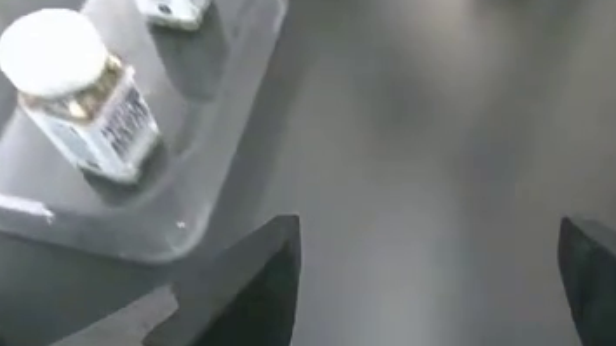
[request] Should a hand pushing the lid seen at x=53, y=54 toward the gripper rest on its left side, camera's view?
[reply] yes
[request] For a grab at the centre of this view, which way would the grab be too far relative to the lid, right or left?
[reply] right
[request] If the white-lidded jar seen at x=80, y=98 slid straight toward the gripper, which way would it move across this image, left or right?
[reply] right
